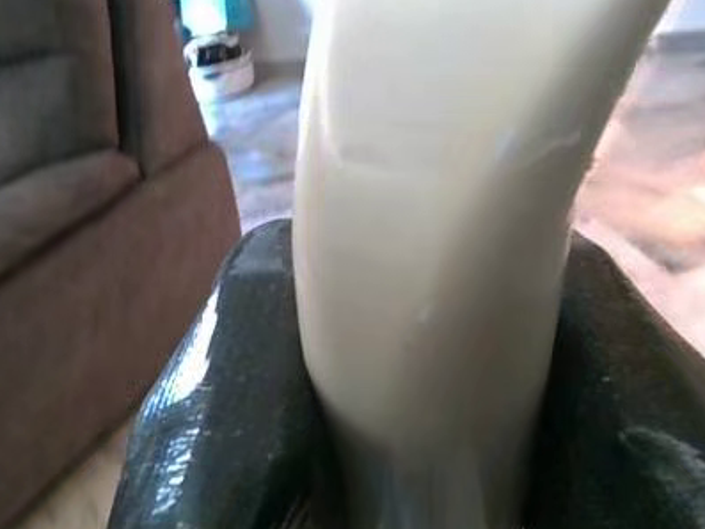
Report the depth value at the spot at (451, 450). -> It's 63 millimetres away.
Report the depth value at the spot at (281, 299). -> It's 68 millimetres away.
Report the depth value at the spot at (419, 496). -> It's 65 millimetres away.
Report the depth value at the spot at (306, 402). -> It's 60 millimetres away.
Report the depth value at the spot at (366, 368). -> It's 60 millimetres away.
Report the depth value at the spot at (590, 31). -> It's 76 millimetres away.
